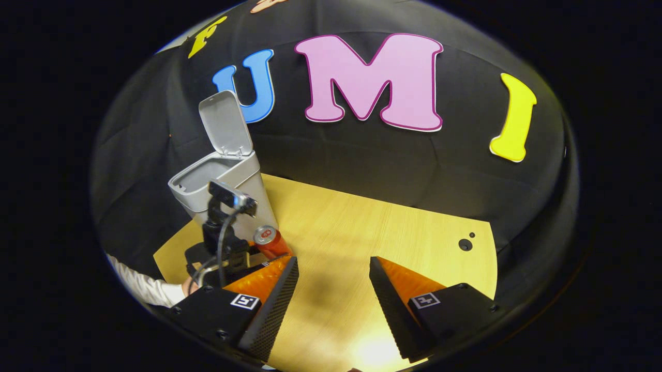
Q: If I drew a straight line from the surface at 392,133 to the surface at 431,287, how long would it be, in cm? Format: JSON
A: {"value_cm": 38.2}
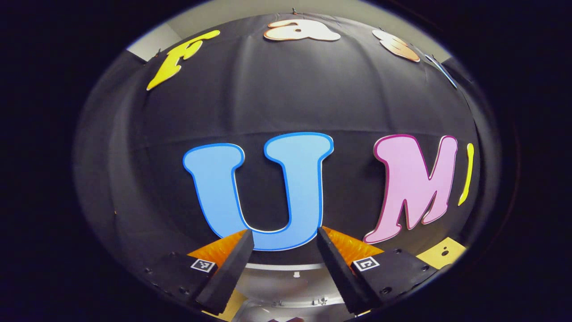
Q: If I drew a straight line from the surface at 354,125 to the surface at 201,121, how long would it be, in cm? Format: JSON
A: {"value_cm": 33.1}
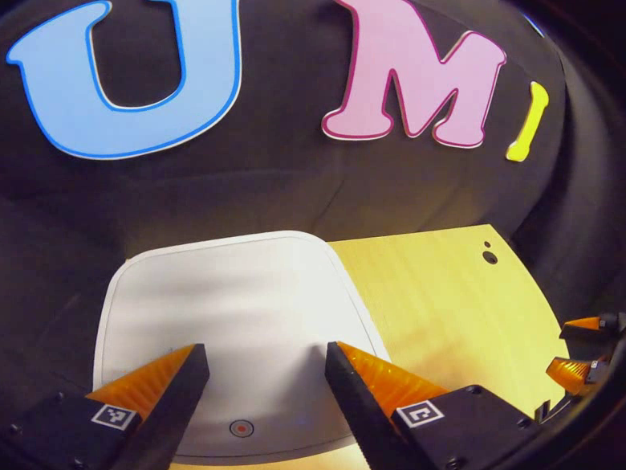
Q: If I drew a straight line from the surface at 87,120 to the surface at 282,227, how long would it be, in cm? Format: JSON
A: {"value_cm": 42.2}
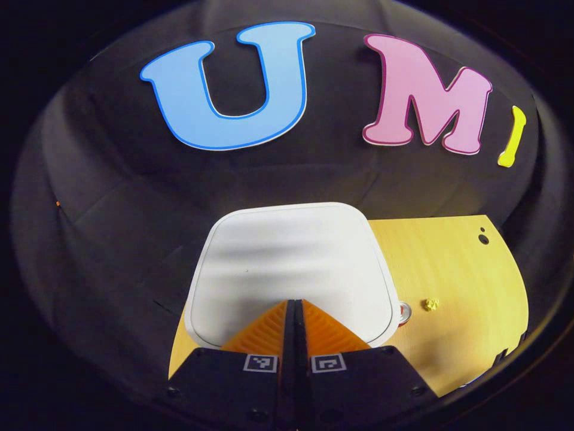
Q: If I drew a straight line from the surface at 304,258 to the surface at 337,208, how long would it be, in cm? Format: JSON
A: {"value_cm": 10.3}
